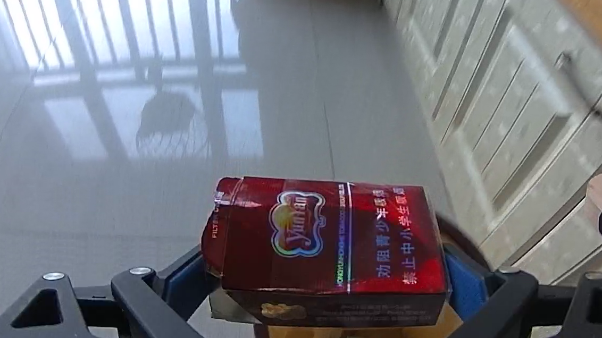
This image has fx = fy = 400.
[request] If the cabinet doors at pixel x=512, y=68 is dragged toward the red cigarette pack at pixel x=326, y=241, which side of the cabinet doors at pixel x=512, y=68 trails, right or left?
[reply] right
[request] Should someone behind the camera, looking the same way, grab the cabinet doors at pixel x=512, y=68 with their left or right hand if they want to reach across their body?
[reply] left
